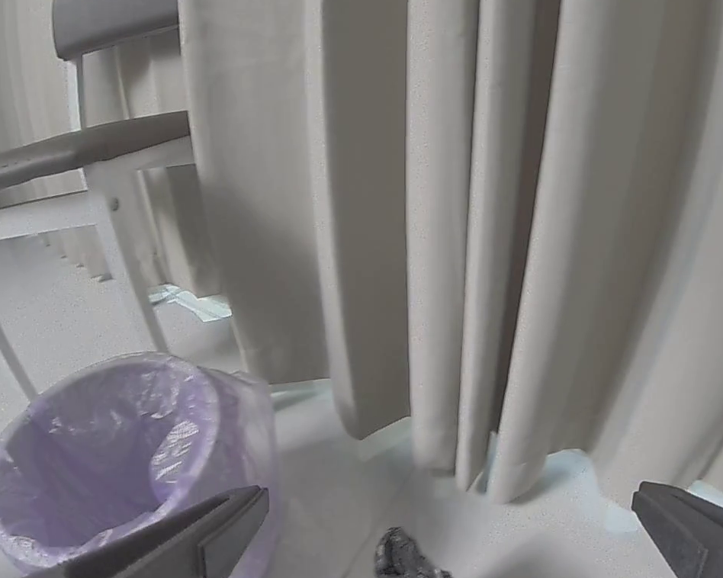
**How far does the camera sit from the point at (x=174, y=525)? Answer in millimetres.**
It's roughly 69 millimetres from the lens.

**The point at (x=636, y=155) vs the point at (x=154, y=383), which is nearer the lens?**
the point at (x=636, y=155)

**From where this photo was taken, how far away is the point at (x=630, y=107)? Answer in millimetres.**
About 212 millimetres.

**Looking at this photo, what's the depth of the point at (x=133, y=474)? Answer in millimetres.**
I'd say 366 millimetres.

